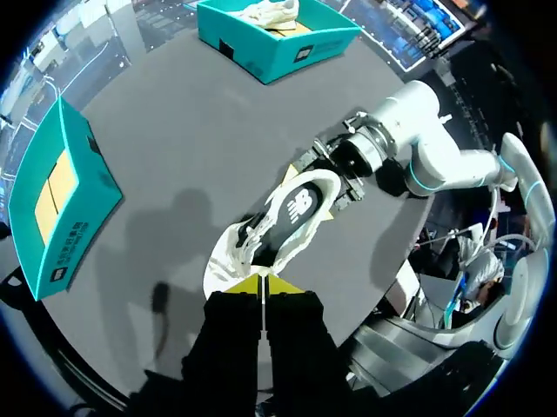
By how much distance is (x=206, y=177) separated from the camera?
327 mm

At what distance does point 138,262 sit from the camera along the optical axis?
284mm

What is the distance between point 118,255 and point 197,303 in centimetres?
19.5

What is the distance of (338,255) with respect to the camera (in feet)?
1.227

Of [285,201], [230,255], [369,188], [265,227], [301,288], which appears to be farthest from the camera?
[369,188]

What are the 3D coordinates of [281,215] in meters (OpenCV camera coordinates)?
(0.015, 0.013, 0.307)

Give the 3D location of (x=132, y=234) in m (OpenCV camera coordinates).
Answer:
(-0.276, 0.052, 0.286)

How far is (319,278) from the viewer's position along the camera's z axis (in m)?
0.362

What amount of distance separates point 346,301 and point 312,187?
0.287 meters

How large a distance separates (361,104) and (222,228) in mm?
496

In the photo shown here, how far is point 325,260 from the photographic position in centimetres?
36.7

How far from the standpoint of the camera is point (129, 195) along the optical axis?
0.947ft

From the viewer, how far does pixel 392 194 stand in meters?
0.424

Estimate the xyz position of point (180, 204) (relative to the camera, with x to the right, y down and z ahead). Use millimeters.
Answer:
(-171, -6, 314)

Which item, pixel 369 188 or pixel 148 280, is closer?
pixel 148 280

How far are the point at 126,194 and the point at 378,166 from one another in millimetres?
453

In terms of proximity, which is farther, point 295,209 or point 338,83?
point 338,83

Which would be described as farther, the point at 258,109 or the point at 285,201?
the point at 258,109

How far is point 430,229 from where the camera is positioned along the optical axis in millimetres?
1361

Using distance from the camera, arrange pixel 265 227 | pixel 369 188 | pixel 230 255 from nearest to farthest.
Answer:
pixel 265 227 → pixel 230 255 → pixel 369 188

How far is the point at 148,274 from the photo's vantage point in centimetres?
28.7

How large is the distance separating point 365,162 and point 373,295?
36.5 cm

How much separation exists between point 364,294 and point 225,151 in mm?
459
